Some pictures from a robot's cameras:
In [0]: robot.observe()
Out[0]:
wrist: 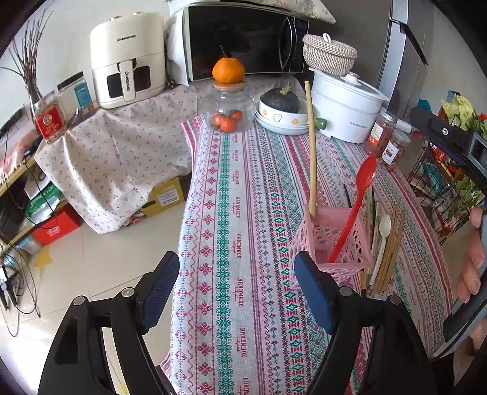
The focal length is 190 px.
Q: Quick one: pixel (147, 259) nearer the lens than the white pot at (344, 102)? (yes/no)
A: No
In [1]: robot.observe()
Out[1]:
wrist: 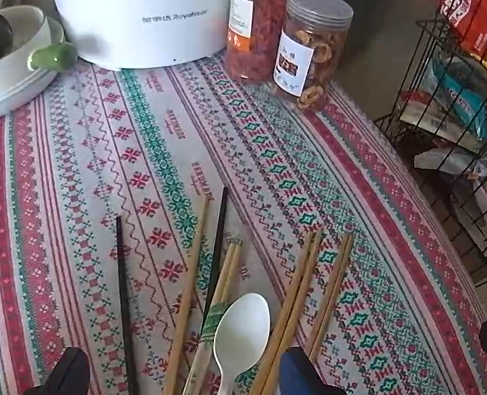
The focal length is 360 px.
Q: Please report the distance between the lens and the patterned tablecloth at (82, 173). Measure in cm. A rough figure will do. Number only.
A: 29
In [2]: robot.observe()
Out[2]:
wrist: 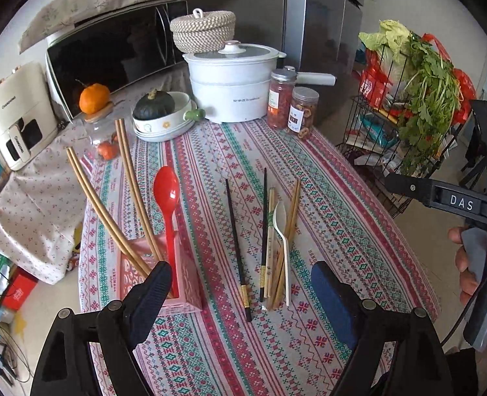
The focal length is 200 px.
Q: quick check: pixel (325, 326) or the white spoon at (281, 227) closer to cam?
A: pixel (325, 326)
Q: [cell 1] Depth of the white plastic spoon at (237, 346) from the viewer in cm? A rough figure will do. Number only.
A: 21
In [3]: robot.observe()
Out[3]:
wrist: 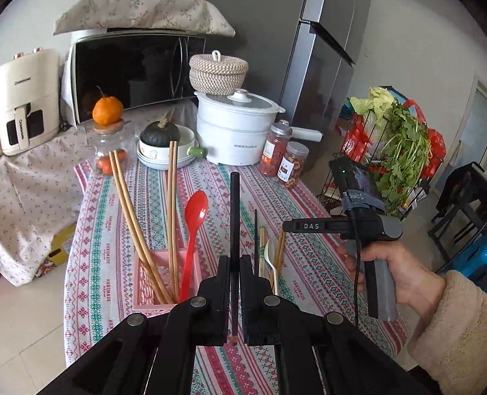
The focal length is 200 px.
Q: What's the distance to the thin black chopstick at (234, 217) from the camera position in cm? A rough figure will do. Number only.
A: 14
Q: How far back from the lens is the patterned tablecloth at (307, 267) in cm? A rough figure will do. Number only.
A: 36
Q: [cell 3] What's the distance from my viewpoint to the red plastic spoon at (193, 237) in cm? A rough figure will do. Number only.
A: 23
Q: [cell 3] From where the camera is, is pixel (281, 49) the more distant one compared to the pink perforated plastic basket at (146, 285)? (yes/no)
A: Yes
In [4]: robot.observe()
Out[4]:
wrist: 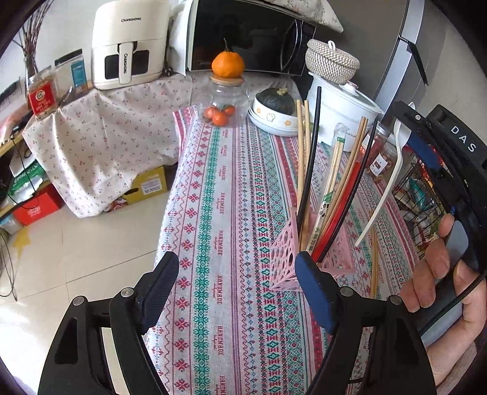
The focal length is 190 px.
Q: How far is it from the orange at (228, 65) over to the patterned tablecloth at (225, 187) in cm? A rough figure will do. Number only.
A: 30
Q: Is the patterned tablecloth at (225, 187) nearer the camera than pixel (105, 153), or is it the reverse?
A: patterned tablecloth at (225, 187)
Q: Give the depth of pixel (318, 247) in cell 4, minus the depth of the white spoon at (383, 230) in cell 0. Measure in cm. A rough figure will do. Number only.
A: -7
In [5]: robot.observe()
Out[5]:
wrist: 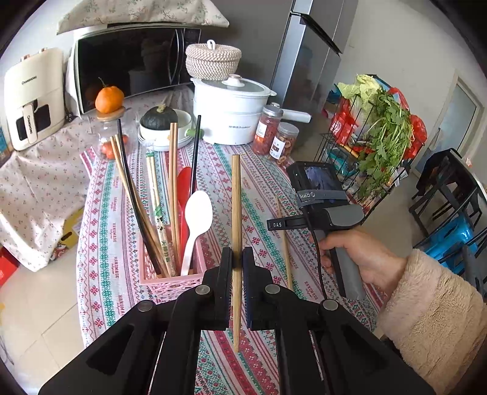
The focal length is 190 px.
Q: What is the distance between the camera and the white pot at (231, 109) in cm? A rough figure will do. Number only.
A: 45
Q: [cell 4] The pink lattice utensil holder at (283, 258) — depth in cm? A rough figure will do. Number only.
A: 21
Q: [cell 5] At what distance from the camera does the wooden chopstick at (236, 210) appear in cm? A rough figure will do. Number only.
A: 14
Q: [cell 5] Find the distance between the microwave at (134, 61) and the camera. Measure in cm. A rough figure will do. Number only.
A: 39
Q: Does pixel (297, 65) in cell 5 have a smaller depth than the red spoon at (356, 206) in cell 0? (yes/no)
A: No
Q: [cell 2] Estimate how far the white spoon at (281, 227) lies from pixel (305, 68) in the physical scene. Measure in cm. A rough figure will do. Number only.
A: 60
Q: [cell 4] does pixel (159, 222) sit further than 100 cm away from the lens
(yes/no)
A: No
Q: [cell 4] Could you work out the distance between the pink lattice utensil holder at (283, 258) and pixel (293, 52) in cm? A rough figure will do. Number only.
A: 69
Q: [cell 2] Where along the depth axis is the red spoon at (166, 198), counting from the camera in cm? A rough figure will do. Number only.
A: 19
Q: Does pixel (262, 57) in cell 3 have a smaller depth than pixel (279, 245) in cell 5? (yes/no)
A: No
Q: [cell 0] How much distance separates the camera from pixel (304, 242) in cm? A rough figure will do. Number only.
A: 20
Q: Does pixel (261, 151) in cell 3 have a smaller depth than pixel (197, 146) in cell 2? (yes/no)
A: No
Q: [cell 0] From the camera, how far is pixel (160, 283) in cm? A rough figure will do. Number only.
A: 8
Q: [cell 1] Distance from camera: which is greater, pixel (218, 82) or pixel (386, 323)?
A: pixel (218, 82)
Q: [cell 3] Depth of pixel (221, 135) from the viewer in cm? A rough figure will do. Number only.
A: 51
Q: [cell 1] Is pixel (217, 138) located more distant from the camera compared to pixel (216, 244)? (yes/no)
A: Yes
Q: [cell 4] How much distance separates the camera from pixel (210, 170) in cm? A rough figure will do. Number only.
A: 36
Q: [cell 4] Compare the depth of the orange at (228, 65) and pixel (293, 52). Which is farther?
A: pixel (293, 52)
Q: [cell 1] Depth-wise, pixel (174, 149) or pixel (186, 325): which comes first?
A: pixel (186, 325)
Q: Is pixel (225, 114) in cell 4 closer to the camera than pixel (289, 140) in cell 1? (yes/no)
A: No
